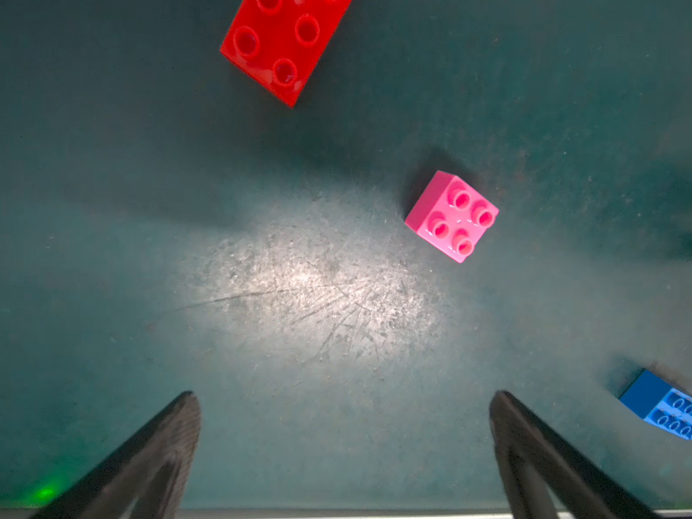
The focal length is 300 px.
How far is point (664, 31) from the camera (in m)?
0.15
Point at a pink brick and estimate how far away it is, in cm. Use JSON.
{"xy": [450, 215], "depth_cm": 14.3}
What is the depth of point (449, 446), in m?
0.22
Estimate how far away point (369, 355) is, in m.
0.18
